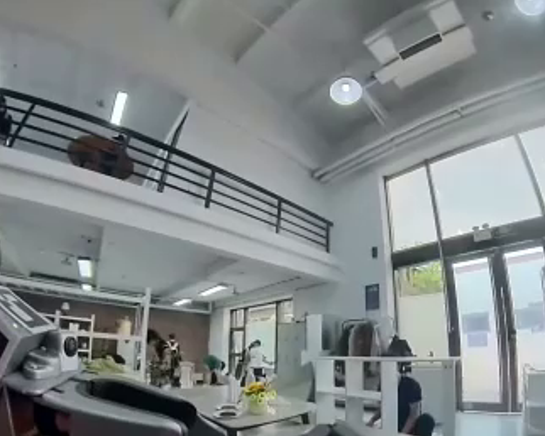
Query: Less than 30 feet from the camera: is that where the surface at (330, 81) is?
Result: yep
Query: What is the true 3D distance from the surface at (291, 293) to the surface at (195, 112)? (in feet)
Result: 11.2
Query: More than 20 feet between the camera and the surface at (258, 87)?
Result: nope
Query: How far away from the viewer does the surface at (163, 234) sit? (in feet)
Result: 9.4
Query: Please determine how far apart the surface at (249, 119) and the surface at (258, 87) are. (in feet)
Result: 2.3
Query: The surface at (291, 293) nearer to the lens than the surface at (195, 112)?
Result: nope
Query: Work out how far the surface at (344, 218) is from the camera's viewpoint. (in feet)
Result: 14.4
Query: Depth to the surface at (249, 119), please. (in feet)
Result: 13.8
